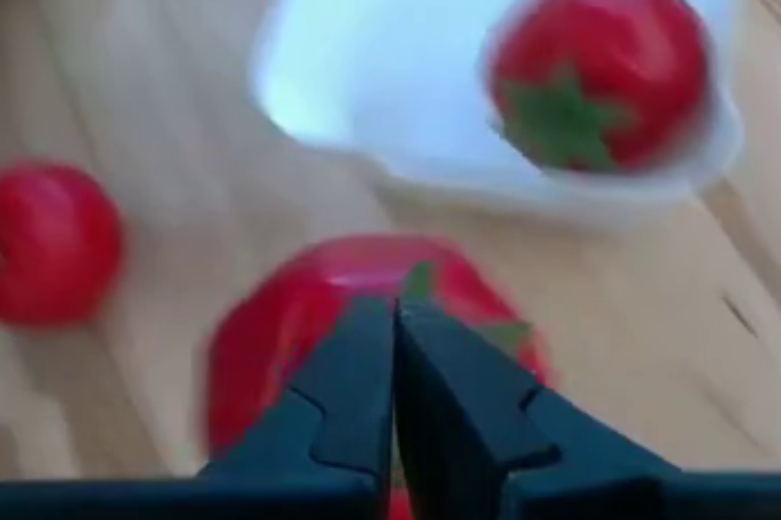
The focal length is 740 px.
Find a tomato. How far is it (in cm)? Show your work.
Pixel: (598, 60)
Edge pixels: (489, 68), (704, 68)
Size in the image = 704 − 489 = 215 px
Physical size ≈ 6.2 cm
Distance = focal length × physical size ÷ size in the image = 740 × 6.2 ÷ 215 = 21.3 cm
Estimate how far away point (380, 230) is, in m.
0.293
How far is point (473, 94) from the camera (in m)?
0.291
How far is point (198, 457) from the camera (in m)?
0.291
